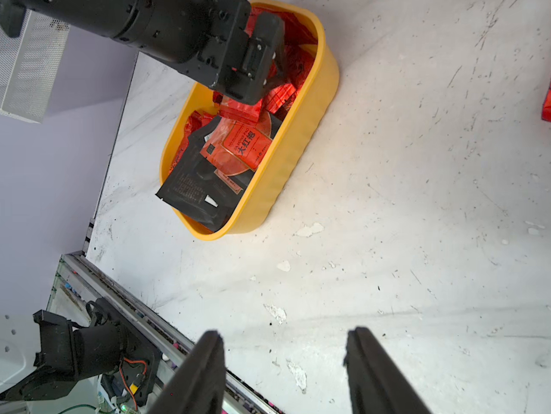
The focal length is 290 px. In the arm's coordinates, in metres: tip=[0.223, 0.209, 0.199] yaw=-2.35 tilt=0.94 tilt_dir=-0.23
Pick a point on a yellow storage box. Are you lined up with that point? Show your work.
Yellow storage box: pixel (299, 128)
Spot straight below the gripper: (414, 302)
Gap right in the image ≈ -0.080 m
Gap up in the image ≈ 0.150 m
Image right, in the arm's axes = (cos(yaw), sin(yaw)) = (cos(-2.35), sin(-2.35)) = (-0.703, -0.711)
Image up, in the arm's axes = (-sin(yaw), cos(yaw)) = (0.711, -0.703)
Move = gap right × image right + gap up × image up = -0.080 × (-0.703, -0.711) + 0.150 × (0.711, -0.703) = (0.163, -0.049) m
Target = tip + move = (0.223, 0.209) + (0.163, -0.049) = (0.386, 0.160) m
Length of the move = √(0.163² + (-0.049)²) = 0.170 m
Lined up (within 0.02 m)? 0.170 ≥ 0.02, so no
